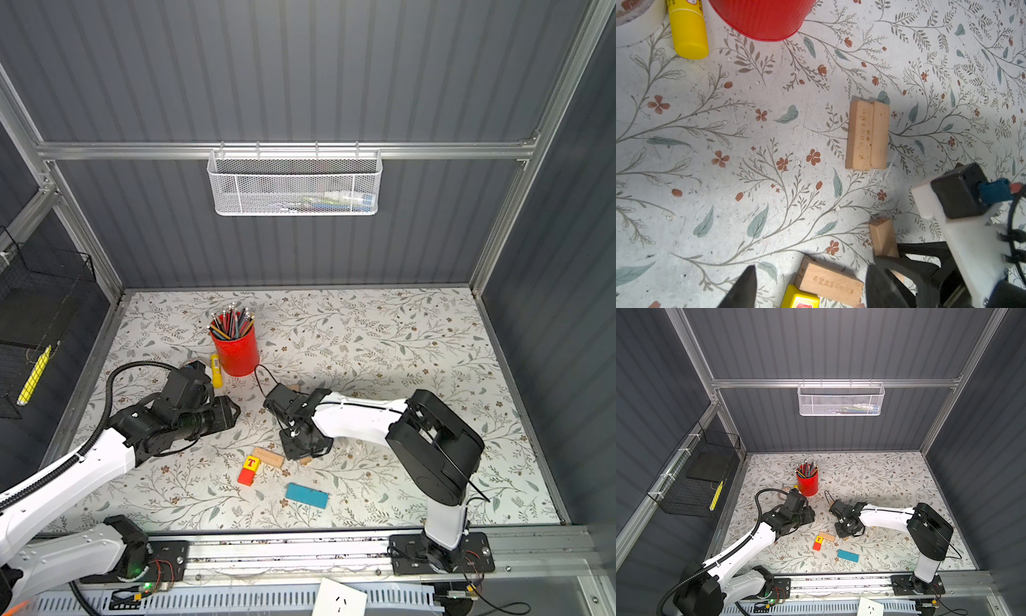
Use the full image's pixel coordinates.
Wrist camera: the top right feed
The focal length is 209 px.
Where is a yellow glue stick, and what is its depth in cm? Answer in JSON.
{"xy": [687, 14], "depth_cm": 16.2}
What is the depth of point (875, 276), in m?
0.084
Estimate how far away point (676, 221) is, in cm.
17.3
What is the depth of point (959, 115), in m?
0.344
